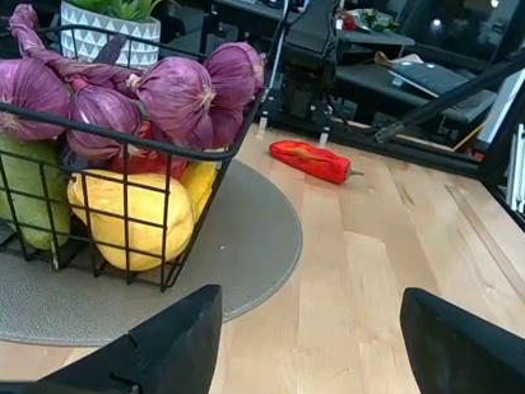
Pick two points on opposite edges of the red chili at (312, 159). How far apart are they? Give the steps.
True span: about 12.6 cm
Edges: (271, 143), (348, 174)
Apparent span = sqrt((348 - 271)^2 + (174 - 143)^2) = 83 px
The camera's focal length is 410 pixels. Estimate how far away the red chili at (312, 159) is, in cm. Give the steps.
Depth = focal length * true span / apparent span = 410 * 12.6 / 83 = 62.2 cm
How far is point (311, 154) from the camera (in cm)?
58.7
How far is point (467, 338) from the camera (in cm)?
7.4
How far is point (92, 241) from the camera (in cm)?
30.0
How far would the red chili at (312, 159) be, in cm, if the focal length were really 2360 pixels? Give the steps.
Depth = focal length * true span / apparent span = 2360 * 12.6 / 83 = 358.3 cm
